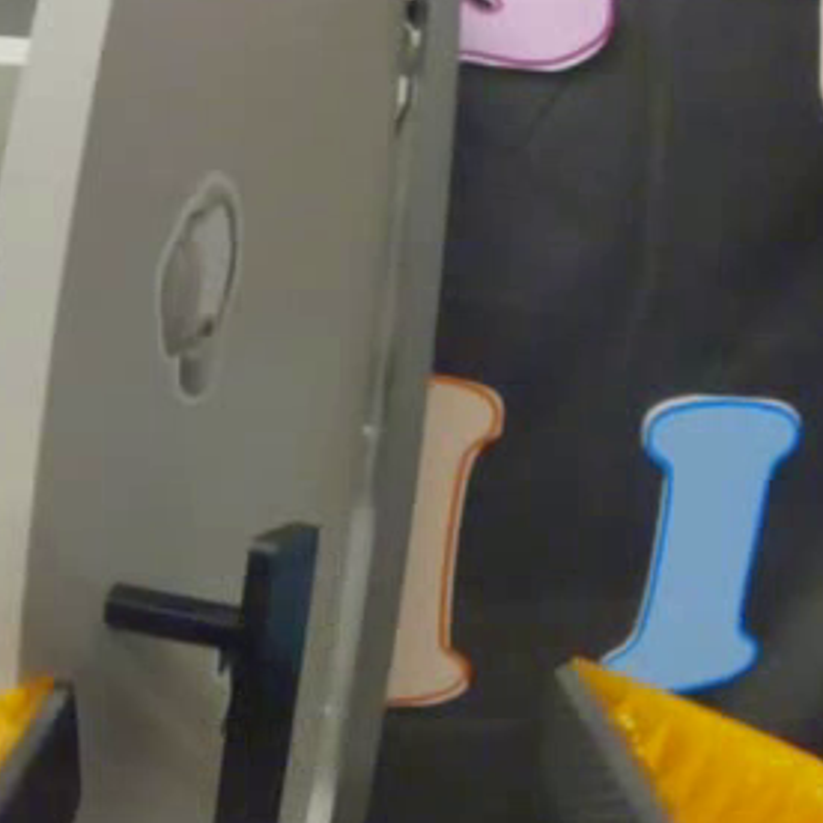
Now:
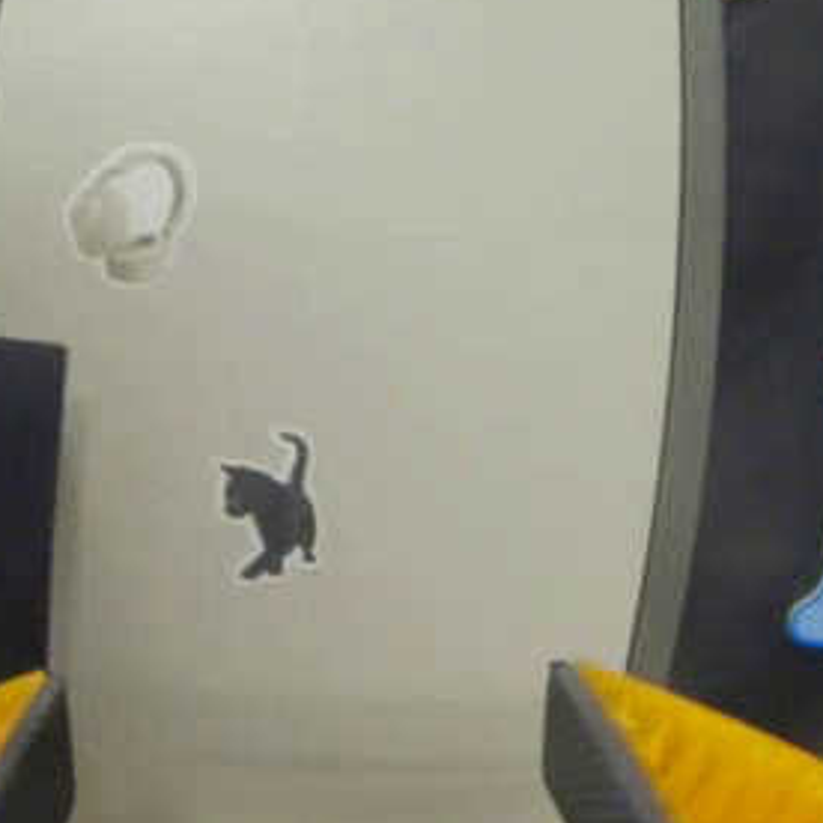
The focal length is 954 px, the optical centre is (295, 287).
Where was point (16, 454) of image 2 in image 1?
moved
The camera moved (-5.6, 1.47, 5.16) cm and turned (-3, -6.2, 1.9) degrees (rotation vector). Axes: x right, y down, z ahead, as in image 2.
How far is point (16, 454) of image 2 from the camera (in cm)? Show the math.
Same point in image 1: it moved, so can't triangulate
Depth: about 28.4 cm
